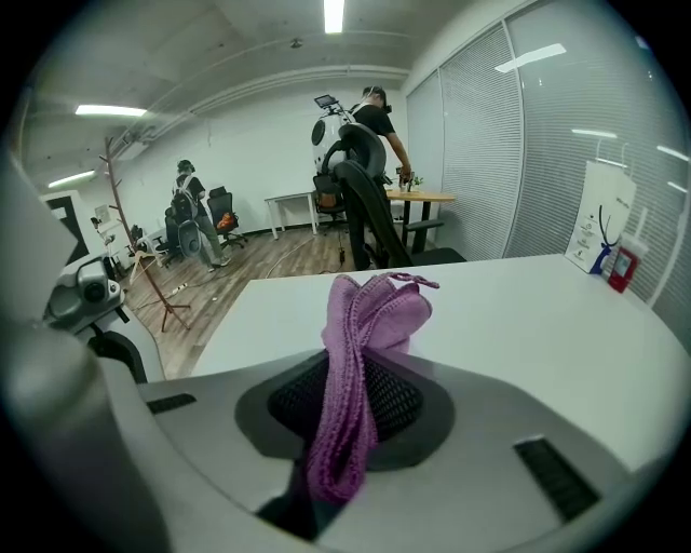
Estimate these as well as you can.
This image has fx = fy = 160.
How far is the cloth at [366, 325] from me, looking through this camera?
11.5 cm
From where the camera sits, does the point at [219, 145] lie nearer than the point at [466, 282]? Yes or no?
No
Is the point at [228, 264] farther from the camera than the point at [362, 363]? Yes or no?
Yes
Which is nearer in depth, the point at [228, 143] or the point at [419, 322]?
The point at [419, 322]
